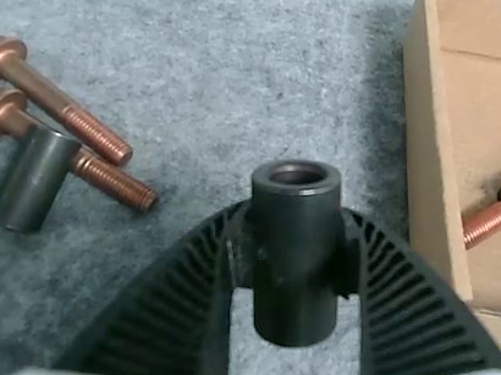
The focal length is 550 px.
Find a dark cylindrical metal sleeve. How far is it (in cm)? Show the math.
Position in the image: (21, 202)
Edges: (8, 227), (55, 132)
Apparent span = √((55 - 8)² + (227 - 132)²) = 106 px
Physical span ≈ 3.3 cm
Depth = focal length · physical span / apparent span = 550 · 3.3 / 106 = 17.1 cm
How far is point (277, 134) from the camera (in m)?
0.228
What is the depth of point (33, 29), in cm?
23.7
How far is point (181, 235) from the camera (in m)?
0.193
